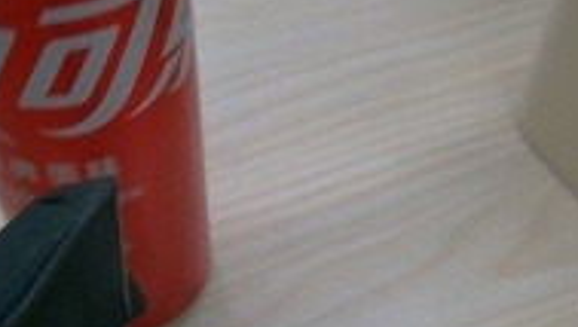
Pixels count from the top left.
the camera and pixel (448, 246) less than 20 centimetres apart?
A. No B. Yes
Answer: A.
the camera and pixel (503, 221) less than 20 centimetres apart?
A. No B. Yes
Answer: A.
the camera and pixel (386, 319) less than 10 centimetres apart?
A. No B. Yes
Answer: A.
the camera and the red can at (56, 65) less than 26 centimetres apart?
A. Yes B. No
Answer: A.
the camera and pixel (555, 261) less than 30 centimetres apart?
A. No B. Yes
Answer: B.
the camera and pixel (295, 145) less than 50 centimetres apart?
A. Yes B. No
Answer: A.
